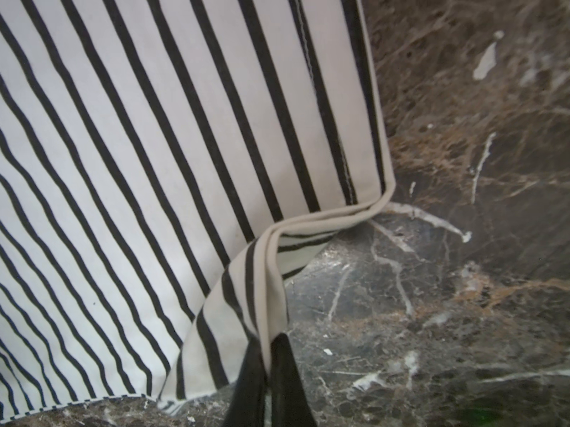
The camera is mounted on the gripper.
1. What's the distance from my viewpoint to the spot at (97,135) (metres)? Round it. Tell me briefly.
Looks like 0.11 m.
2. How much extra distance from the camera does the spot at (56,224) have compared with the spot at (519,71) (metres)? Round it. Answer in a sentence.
The gap is 0.04 m.
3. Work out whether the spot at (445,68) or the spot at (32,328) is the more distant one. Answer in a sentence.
My answer is the spot at (32,328).
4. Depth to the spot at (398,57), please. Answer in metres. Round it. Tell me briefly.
Maybe 0.10 m.
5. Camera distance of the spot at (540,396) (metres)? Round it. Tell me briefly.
Maybe 0.14 m.
